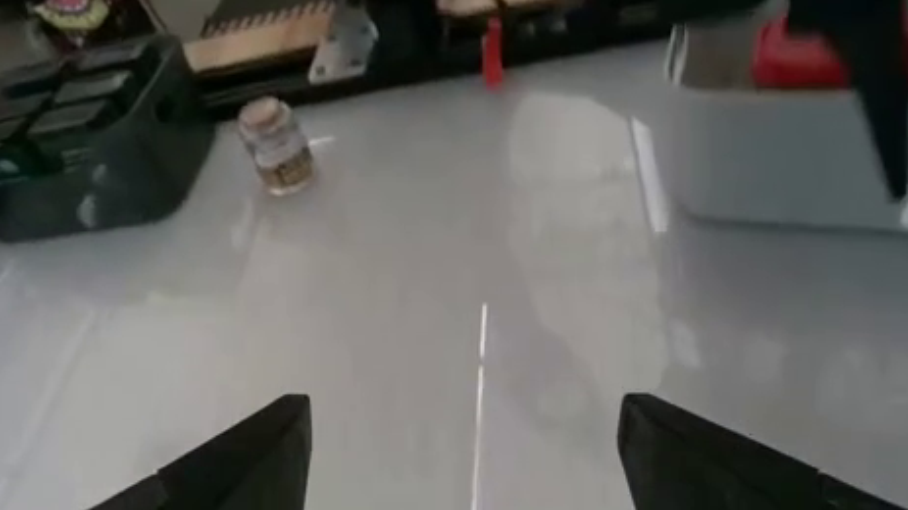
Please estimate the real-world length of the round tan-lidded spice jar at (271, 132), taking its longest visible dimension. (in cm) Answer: 6.7 centimetres
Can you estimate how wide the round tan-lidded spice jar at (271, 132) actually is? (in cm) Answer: 3.6 centimetres
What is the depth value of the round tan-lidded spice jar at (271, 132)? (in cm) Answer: 42.6 centimetres
